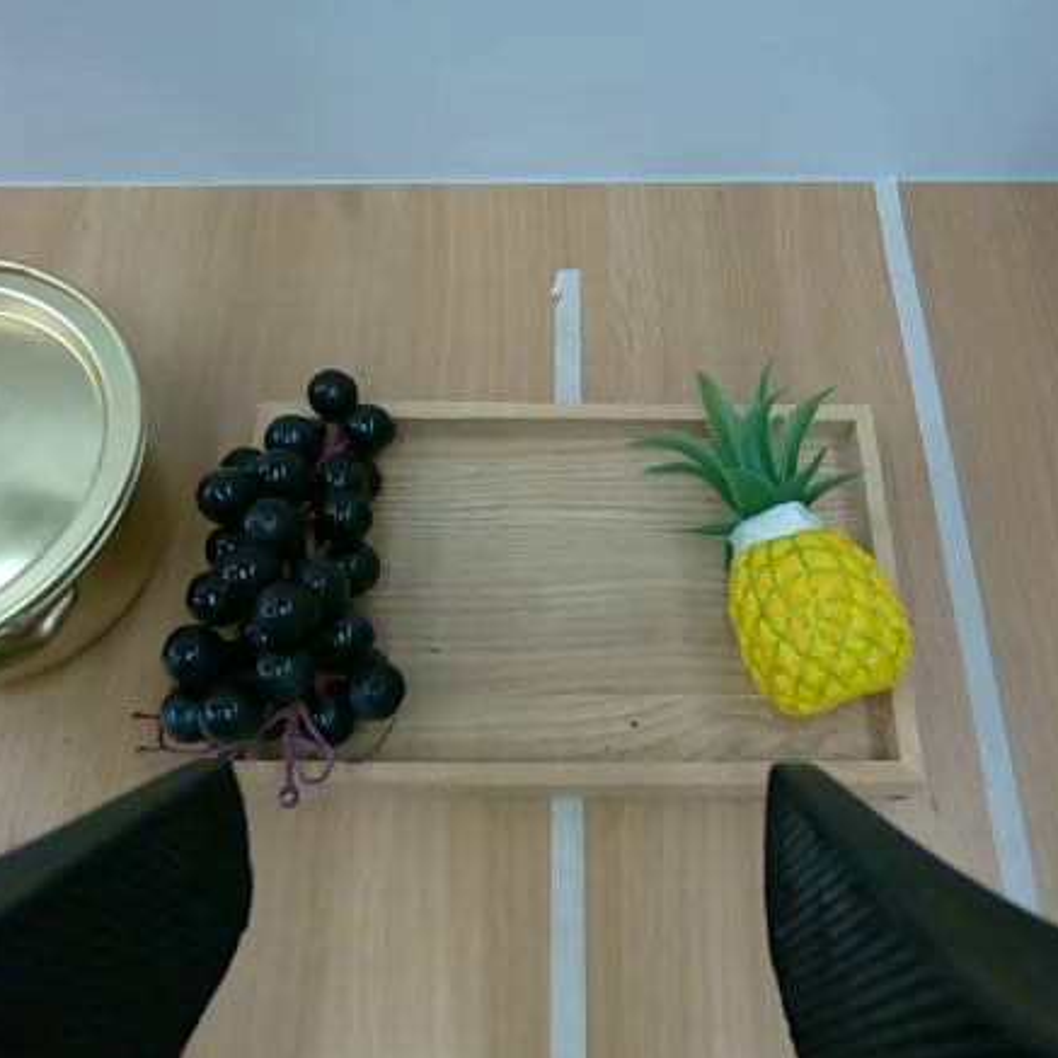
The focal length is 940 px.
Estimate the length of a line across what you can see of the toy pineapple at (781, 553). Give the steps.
Real size ~ 12.1 cm
Edges: (725, 395), (836, 704)
Size in the image = sqrt((836 - 725)**2 + (704 - 395)**2) = 328 px
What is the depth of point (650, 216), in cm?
47.2
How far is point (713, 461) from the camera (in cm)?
36.1
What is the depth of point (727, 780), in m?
0.333
